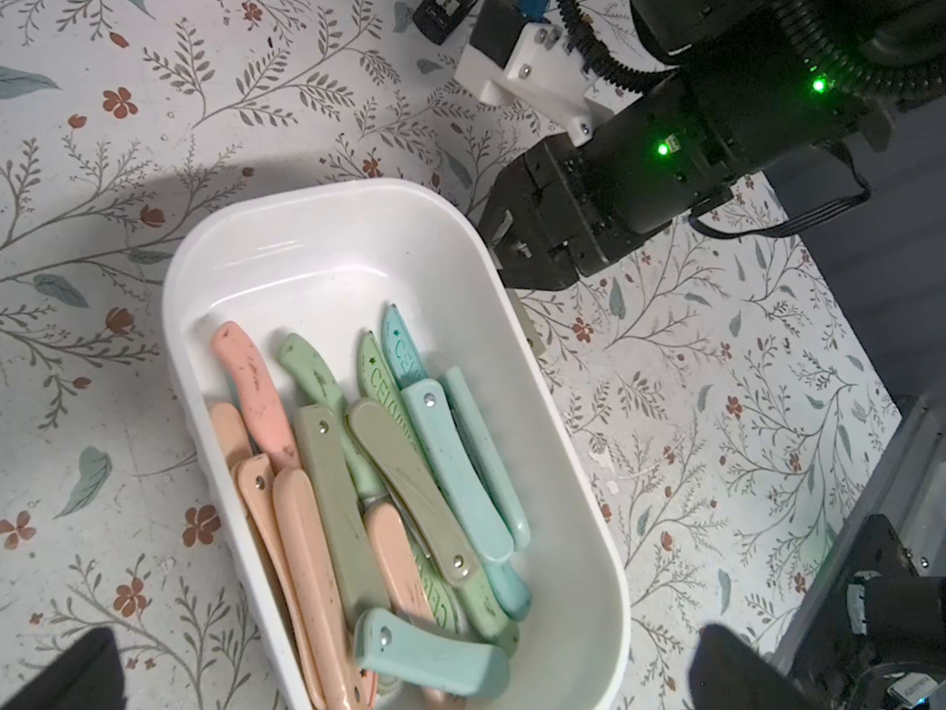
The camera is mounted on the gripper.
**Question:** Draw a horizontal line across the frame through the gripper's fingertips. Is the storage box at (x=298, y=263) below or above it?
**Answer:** Above.

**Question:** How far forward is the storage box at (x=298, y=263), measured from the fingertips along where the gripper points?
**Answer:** About 222 mm.

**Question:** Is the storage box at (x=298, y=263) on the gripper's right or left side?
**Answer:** Left.

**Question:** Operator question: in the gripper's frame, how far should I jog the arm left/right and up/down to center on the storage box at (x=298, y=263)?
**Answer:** Left 55 mm; down 21 mm.

